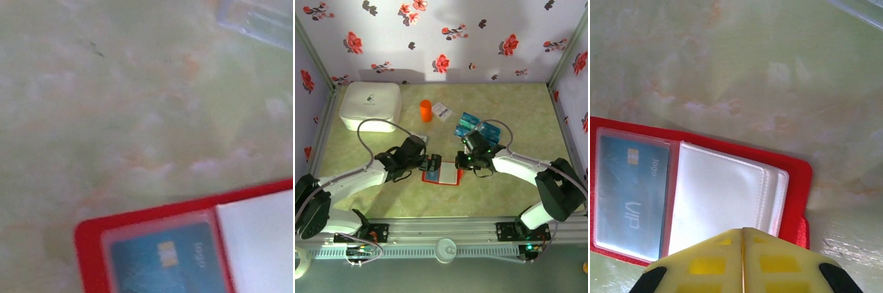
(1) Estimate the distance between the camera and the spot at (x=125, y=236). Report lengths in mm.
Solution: 184 millimeters
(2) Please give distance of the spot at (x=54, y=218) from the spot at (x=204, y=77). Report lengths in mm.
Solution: 112 millimeters
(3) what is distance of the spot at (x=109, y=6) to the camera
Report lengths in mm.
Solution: 223 millimeters
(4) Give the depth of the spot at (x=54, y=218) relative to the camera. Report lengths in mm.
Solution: 185 millimeters
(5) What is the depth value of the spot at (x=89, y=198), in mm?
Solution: 191 millimeters
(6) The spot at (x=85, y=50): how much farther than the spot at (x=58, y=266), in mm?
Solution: 33 millimeters
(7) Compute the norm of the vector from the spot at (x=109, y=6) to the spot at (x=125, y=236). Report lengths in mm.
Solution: 128 millimeters
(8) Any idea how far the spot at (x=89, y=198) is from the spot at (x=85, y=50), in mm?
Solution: 80 millimeters
